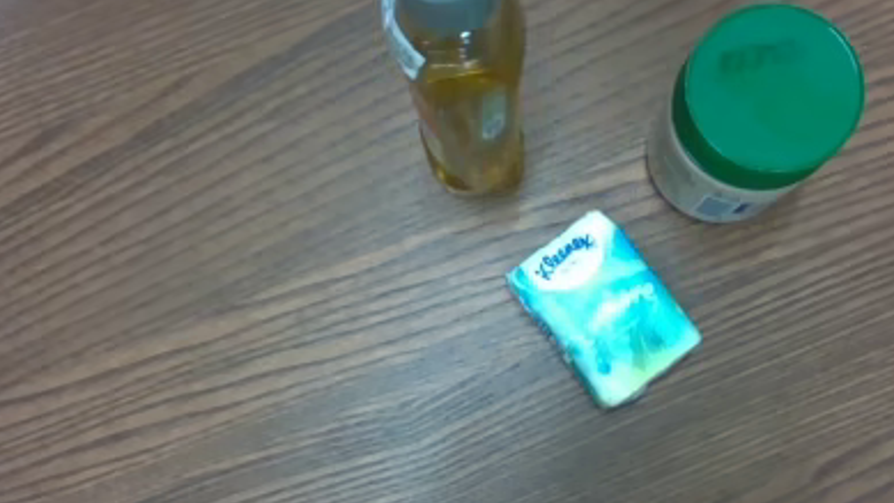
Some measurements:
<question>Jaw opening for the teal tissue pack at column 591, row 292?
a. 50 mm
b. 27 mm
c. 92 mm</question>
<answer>a</answer>
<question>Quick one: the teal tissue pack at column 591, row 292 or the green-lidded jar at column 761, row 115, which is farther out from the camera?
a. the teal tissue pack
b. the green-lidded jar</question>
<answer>a</answer>
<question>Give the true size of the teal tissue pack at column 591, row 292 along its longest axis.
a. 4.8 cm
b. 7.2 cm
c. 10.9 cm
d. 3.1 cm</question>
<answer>b</answer>
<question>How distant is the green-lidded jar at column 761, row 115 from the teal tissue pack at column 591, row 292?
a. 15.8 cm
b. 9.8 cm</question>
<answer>b</answer>
